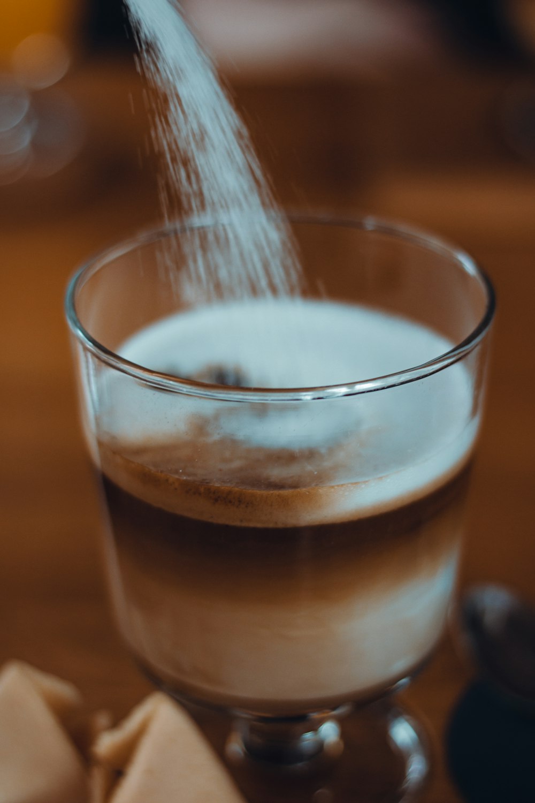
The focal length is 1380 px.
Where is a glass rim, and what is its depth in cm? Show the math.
Pixel: (283, 393)
Edge pixels: (71, 325), (495, 309)
Size in pixels = sqrt((495 - 71)**2 + (325 - 309)**2) = 424 px
True size ~ 8.0 cm
Depth = focal length * true size / size in pixels = 1380 * 8.0 / 424 = 26.0 cm
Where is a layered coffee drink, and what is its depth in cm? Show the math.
Pixel: (283, 502)
Edge pixels: (261, 711), (305, 303)
Size in pixels = sqrt((305 - 261)**2 + (711 - 303)**2) = 410 px
True size ~ 8.0 cm
Depth = focal length * true size / size in pixels = 1380 * 8.0 / 410 = 26.9 cm
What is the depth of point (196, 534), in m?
0.260
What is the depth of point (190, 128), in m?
0.269
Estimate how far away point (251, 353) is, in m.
0.304
